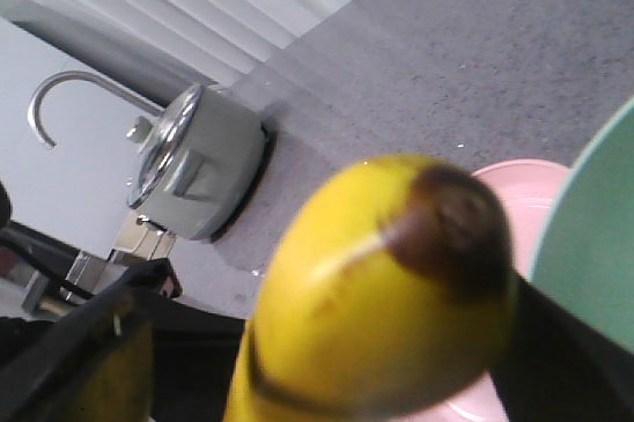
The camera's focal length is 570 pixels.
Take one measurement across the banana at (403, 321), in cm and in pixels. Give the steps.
Actual span ≈ 4.0 cm
Edge pixels: (262, 288), (504, 345)
Span in the image = √((504 - 262)² + (345 - 288)²) = 249 px
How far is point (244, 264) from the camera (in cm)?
78.0
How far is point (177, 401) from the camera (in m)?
0.20
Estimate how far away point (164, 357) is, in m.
0.19
